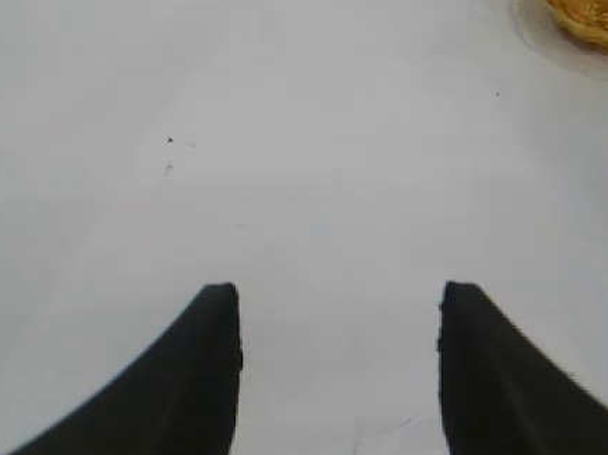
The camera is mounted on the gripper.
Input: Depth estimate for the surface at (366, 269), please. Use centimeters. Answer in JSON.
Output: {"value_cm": 36.4}
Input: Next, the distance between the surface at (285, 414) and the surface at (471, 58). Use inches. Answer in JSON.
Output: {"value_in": 9.4}
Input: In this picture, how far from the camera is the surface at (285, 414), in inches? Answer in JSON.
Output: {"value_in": 13.0}
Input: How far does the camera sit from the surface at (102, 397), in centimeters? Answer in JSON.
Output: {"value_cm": 8.8}
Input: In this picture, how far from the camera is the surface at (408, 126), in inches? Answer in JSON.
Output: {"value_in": 16.1}
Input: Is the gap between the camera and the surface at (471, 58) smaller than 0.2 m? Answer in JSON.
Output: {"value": false}
